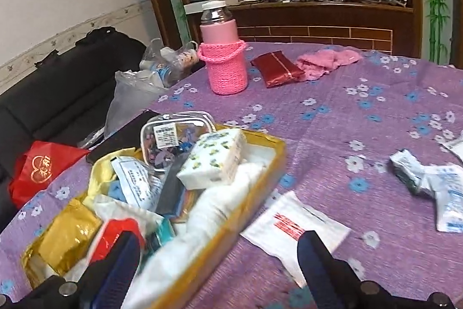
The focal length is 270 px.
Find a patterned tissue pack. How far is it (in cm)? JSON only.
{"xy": [214, 162], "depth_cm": 25.3}
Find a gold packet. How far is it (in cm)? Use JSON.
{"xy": [69, 240], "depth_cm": 20.9}
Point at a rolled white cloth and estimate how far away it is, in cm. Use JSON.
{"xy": [220, 209], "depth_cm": 24.1}
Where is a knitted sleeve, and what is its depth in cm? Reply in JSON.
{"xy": [222, 62], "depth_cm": 47.5}
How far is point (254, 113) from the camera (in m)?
0.445
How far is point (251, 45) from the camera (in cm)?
75.1
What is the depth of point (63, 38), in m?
1.208
